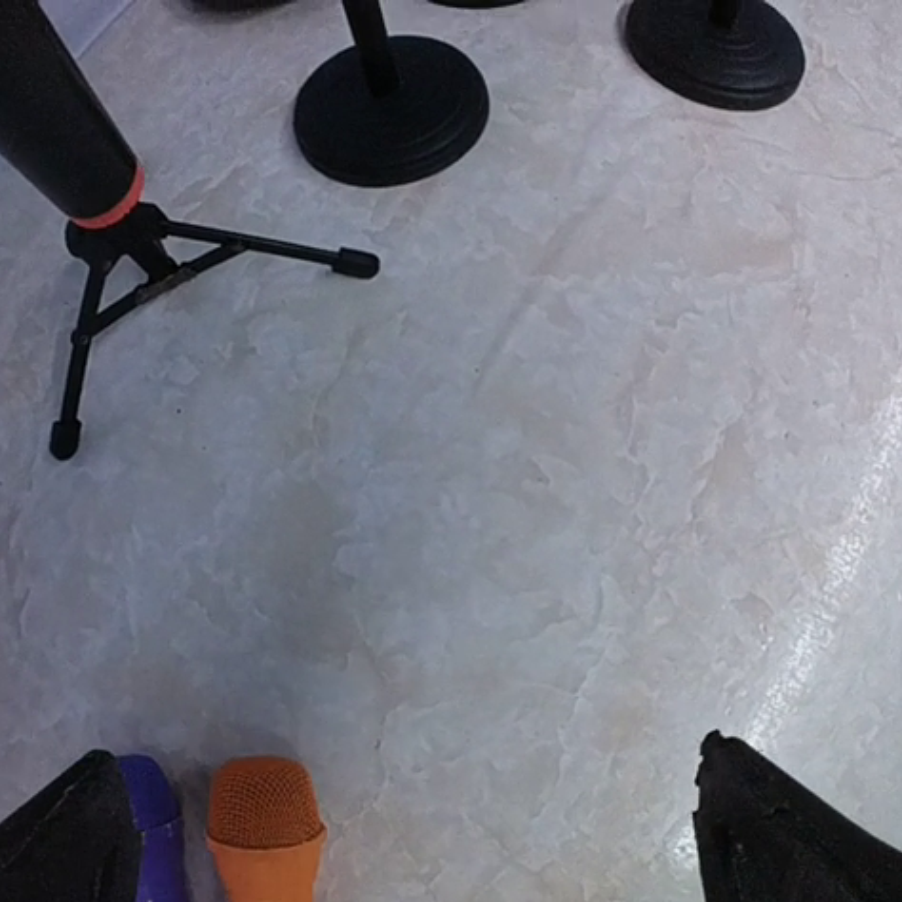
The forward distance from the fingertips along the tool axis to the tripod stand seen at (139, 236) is 0.230 m.
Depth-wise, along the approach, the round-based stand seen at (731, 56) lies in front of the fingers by 0.311 m.
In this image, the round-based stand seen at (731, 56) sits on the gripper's right.
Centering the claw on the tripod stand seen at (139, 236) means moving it 0.120 m to the left and 0.055 m up.
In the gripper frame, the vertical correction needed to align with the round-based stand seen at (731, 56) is 0.159 m up.
